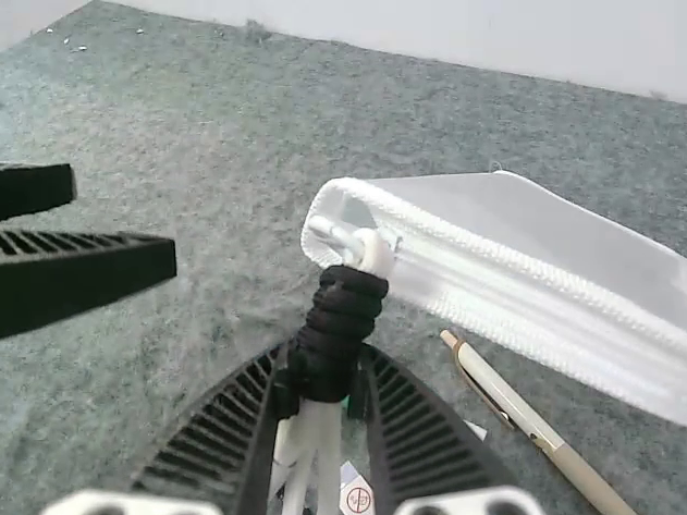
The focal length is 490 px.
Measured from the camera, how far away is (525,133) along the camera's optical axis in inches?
14.46

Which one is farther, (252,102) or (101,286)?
(252,102)

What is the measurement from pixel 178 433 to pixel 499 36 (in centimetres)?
41.3

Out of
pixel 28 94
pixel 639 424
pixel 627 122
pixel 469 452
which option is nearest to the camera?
pixel 469 452

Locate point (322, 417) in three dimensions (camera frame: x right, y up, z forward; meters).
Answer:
(-0.005, -0.040, 0.124)

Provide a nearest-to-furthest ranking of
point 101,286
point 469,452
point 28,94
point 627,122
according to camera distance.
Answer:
point 469,452 → point 101,286 → point 627,122 → point 28,94

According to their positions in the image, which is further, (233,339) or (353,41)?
(353,41)

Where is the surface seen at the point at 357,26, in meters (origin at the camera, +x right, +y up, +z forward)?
(0.013, 0.220, 0.470)

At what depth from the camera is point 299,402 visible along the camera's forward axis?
0.397 ft

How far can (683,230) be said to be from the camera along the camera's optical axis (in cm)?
29.4

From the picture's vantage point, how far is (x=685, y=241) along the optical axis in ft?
0.950

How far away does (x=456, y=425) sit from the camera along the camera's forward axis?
0.307 feet

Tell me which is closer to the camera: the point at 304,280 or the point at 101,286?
the point at 101,286

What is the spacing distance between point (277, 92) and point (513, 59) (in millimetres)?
203

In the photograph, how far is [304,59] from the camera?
0.469 m

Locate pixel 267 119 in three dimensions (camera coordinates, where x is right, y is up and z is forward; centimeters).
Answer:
(-6.4, 11.6, 41.3)

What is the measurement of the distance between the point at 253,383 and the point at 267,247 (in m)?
0.214

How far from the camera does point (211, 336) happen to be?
0.918 ft

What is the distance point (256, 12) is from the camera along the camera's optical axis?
516 mm

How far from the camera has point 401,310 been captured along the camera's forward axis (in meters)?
0.275

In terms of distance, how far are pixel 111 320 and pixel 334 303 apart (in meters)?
0.226

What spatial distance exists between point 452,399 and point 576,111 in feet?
0.841

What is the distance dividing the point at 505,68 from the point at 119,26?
1.402 ft
